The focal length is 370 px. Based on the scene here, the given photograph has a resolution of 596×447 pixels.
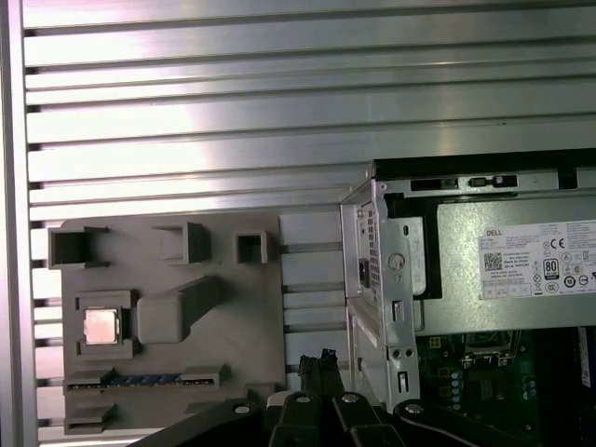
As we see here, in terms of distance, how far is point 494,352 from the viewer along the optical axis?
1.136 ft

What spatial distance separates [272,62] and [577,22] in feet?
1.051

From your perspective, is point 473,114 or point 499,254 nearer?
point 499,254

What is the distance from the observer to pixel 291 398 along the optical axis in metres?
0.111

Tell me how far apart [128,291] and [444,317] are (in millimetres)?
286

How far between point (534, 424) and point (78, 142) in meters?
0.531

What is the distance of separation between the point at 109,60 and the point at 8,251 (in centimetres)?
22.2

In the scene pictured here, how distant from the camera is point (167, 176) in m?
0.374

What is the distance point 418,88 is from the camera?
37.7cm

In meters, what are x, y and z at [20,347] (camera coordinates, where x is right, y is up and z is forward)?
(-0.282, -0.121, 0.368)

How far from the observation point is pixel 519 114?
0.377 metres

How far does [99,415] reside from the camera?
1.108ft

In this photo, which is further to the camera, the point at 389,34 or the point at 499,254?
the point at 389,34

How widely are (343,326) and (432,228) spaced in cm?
19.4

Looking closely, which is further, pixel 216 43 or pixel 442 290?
pixel 216 43

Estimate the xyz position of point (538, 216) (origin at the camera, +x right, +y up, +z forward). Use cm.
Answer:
(14.1, 0.7, 21.3)

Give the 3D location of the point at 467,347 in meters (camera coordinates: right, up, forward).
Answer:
(0.159, -0.113, 0.345)

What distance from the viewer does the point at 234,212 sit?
0.372 meters

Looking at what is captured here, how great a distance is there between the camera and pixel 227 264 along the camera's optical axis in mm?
366

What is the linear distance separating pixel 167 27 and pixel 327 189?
0.778 feet

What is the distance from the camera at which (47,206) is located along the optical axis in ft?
1.225
